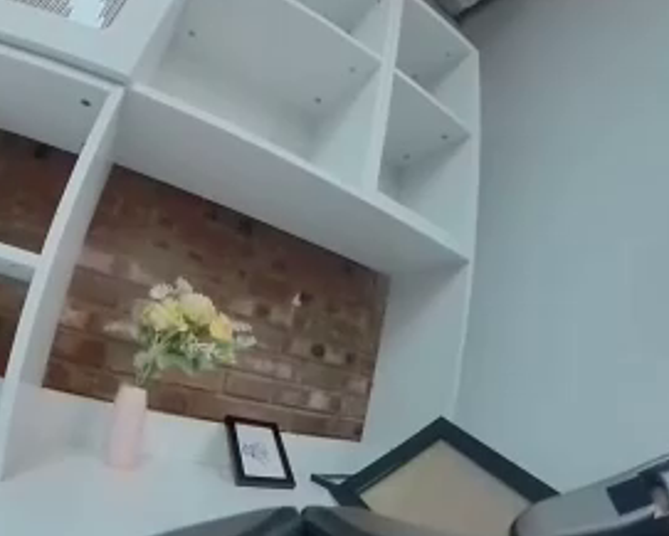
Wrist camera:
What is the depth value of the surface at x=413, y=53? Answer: about 98.1 cm
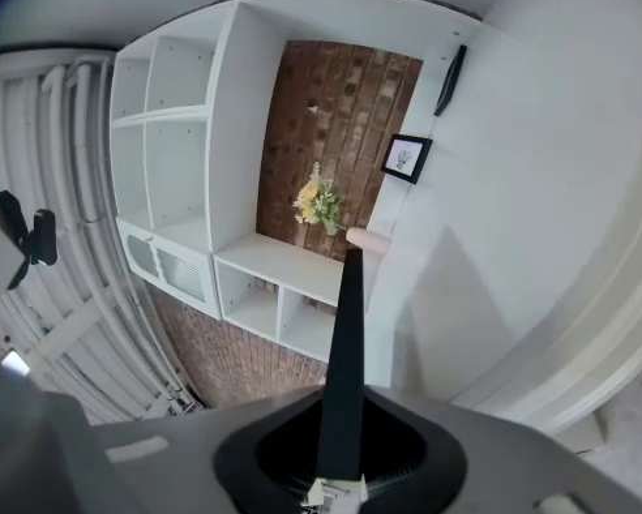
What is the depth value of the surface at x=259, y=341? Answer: about 122.9 cm
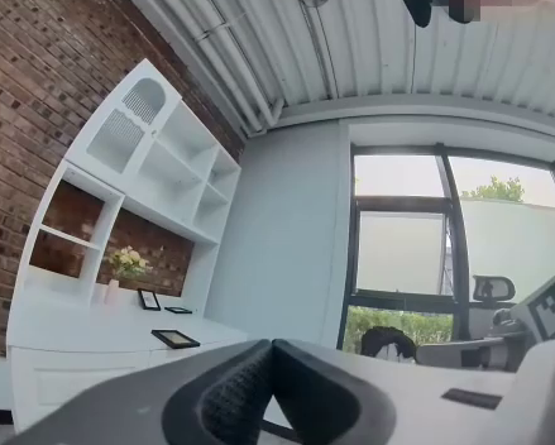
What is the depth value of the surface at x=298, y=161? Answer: about 170.8 cm
